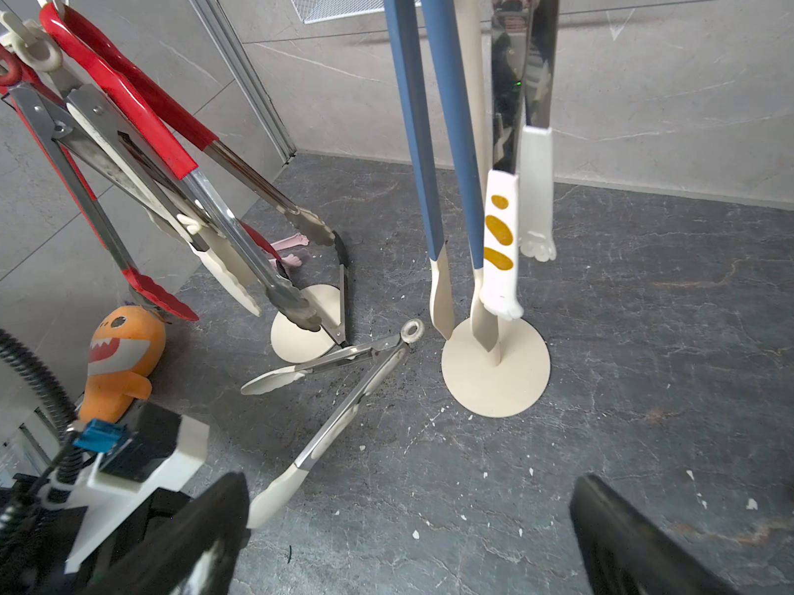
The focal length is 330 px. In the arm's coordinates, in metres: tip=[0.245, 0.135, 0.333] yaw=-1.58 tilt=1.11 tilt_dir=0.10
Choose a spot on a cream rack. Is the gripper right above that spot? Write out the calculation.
Cream rack: at (515, 384)
Where the gripper would land: (483, 542)
Offset right in the image ≈ 0.058 m
Offset up in the image ≈ 0.154 m
Image right, in the arm's axes = (cos(yaw), sin(yaw)) = (cos(-1.58), sin(-1.58)) = (-0.009, -1.000)
Image up, in the arm's axes = (-sin(yaw), cos(yaw)) = (1.000, -0.009)
Move = offset right × image right + offset up × image up = 0.058 × (-0.009, -1.000) + 0.154 × (1.000, -0.009) = (0.153, -0.059) m
Target = tip + move = (0.245, 0.135) + (0.153, -0.059) = (0.398, 0.076) m
Length of the move = √(0.153² + (-0.059)²) = 0.164 m
Lined up (within 0.02 m)? 0.164 ≥ 0.02, so no
